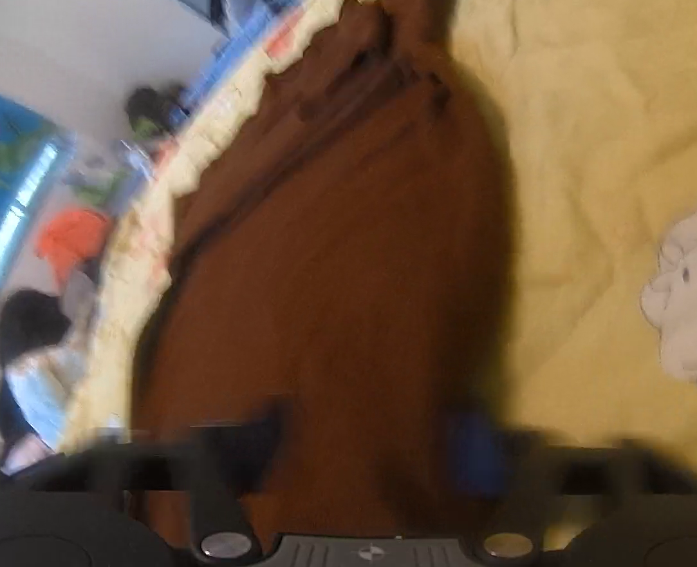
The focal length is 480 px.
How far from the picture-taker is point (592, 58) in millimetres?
161

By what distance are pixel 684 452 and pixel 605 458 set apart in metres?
0.035

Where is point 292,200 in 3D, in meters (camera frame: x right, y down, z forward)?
(-0.039, -0.057, 0.325)

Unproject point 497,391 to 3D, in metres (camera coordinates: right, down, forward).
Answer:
(0.047, 0.034, 0.144)

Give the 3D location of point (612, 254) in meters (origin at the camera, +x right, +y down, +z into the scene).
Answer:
(0.079, -0.009, 0.128)

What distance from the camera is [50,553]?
47mm

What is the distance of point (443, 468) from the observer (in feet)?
0.411

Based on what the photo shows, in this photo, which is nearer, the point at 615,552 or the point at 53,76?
the point at 615,552

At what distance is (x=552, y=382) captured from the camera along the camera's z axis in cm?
12.9

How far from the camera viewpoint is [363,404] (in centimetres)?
17.3

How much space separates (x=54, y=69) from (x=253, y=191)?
316.3 centimetres

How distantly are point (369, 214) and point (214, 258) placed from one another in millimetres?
214

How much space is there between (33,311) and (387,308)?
3.917 ft

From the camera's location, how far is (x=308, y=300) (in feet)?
0.812

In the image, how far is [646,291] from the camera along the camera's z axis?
0.115m

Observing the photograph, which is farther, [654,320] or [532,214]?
[532,214]

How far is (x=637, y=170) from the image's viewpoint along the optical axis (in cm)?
12.9

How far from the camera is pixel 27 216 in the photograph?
7.259 ft

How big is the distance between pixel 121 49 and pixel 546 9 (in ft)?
10.376

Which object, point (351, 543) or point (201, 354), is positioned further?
point (201, 354)

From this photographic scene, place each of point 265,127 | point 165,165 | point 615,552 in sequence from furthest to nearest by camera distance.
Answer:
point 165,165 → point 265,127 → point 615,552

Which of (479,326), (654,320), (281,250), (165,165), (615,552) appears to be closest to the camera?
(615,552)
